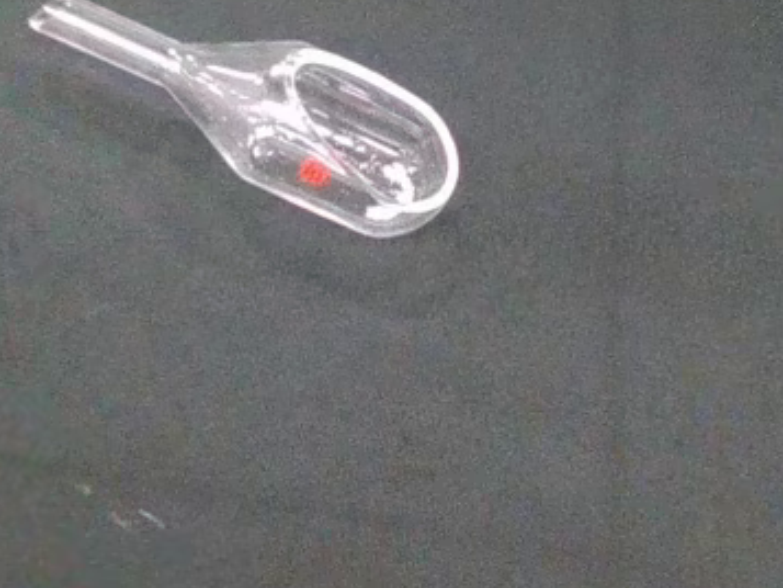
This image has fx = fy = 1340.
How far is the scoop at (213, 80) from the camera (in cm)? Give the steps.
True size: about 11.0 cm
Opposite edges: (47, 2), (453, 194)
Size in pixels = sqrt((453 - 47)^2 + (194 - 2)^2) = 449 px
Distance from the camera = focal length * true size / size in pixels = 1340 * 11.0 / 449 = 32.8 cm
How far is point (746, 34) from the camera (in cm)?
41.0
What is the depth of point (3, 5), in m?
0.338
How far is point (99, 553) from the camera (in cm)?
26.5
